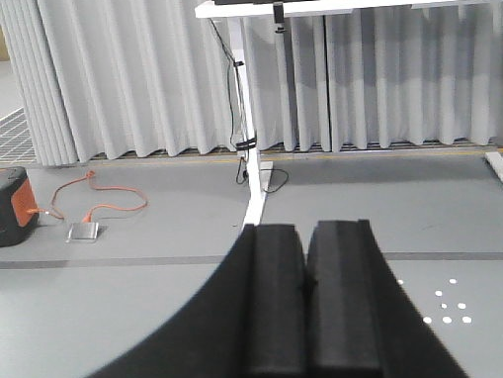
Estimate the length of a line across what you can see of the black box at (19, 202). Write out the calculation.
Physical span ≈ 29.3 cm
Edge pixels: (19, 166), (19, 243)
Apparent span = 243 - 166 = 77 px
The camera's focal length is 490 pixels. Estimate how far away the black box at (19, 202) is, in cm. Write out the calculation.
Distance from the camera = focal length * physical span / apparent span = 490 * 29.3 / 77 = 186.5 cm
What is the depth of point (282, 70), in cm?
225.2
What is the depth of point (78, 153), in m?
2.454
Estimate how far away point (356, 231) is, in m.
0.115
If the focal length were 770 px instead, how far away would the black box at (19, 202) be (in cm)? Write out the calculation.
Distance from the camera = focal length * physical span / apparent span = 770 * 29.3 / 77 = 293.0 cm
